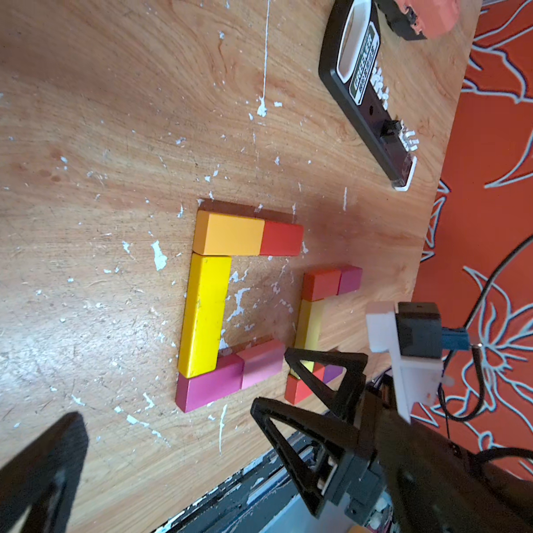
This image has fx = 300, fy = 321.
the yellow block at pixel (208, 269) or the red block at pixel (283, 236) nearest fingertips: the yellow block
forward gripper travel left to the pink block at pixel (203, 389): 4.4 in
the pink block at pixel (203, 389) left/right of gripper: left
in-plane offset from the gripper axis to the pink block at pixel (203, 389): left by 0.9 in, down by 4.5 in
